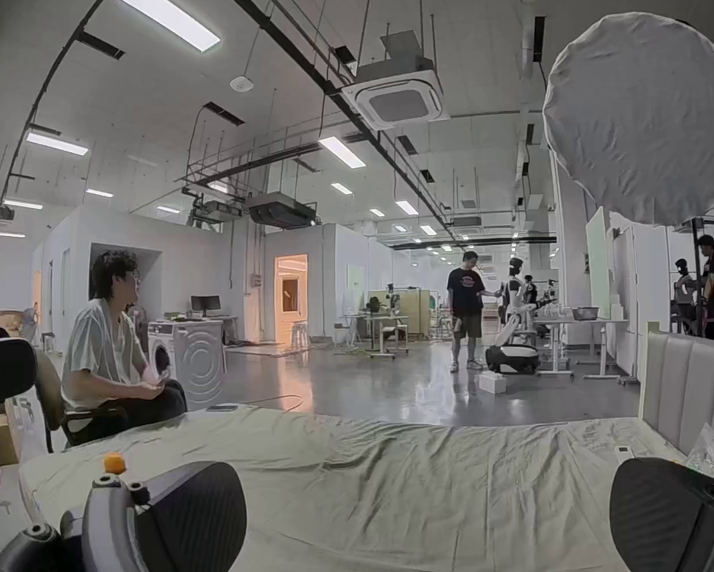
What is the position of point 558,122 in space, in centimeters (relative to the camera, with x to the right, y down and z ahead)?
(75.0, -66.9, 101.1)

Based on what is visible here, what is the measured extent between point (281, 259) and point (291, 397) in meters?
5.501

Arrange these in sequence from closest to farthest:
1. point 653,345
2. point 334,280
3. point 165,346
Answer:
point 653,345 < point 165,346 < point 334,280

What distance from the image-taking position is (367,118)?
12.391 feet

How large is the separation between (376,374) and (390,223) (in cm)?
488.4

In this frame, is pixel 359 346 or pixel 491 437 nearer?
pixel 491 437

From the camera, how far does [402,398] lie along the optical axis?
3.323 meters

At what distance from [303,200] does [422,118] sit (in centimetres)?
554.8

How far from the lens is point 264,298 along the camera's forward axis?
854.7cm

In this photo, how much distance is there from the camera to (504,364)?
377.2cm

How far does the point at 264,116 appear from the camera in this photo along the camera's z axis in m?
6.720

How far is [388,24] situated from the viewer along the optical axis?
411.8cm

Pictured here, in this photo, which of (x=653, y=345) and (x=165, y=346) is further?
(x=165, y=346)

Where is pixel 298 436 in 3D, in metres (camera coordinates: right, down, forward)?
(-0.240, 0.557, 1.149)

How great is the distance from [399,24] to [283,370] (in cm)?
581.6

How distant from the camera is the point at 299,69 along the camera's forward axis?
5207 millimetres

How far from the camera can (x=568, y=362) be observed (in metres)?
3.973

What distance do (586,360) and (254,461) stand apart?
4.906m

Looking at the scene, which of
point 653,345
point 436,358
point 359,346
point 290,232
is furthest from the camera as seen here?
point 290,232

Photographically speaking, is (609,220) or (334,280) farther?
(334,280)

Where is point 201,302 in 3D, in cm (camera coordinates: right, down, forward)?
(-388.4, 36.1, 764.3)

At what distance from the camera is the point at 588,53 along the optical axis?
2.403ft

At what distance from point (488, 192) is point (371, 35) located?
5.193 metres
